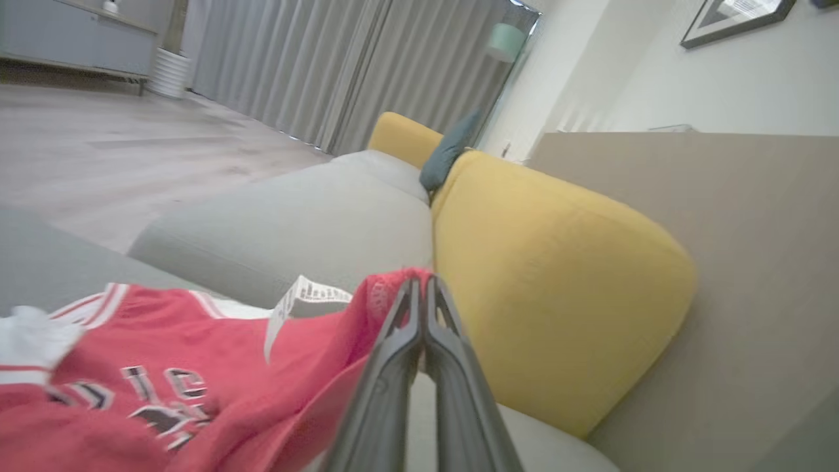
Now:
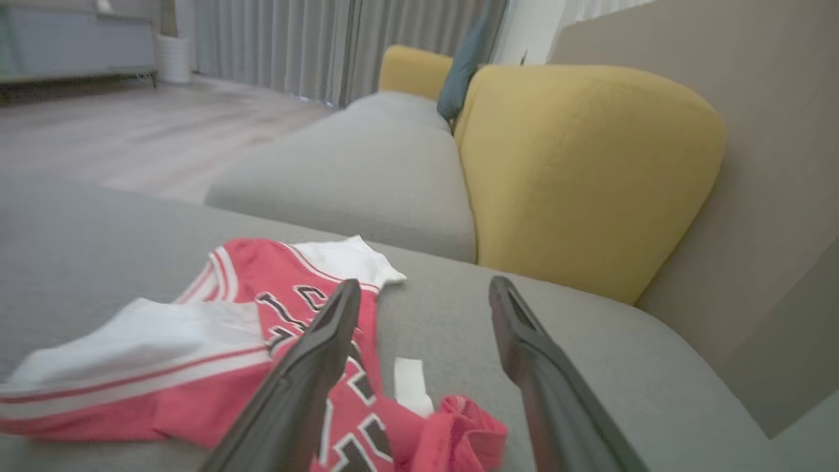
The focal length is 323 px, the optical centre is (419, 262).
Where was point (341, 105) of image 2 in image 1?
[328, 151]
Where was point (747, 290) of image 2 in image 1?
[710, 453]
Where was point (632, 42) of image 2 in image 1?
[608, 164]
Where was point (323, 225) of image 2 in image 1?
[265, 295]
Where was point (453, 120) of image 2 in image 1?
[433, 193]
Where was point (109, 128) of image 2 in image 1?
[73, 126]
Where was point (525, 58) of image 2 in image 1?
[507, 151]
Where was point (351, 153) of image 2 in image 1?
[320, 215]
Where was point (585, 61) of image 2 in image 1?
[561, 169]
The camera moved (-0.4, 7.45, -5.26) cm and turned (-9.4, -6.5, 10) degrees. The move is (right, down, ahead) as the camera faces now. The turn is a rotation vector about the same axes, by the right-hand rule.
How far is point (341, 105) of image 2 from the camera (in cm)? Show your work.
In image 1: (328, 151)
Lens distortion: small
Without the rotation = (328, 151) rotated by (9.4, 6.5, -10) degrees = (338, 108)
Shift in x = 338 − 341 = -3 px, too small to triangulate
Depth by eye ≈ 346.6 cm
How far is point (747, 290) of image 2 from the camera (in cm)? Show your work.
In image 1: (710, 453)
Lens distortion: too large to triangulate
Depth by eye ≈ 45.2 cm
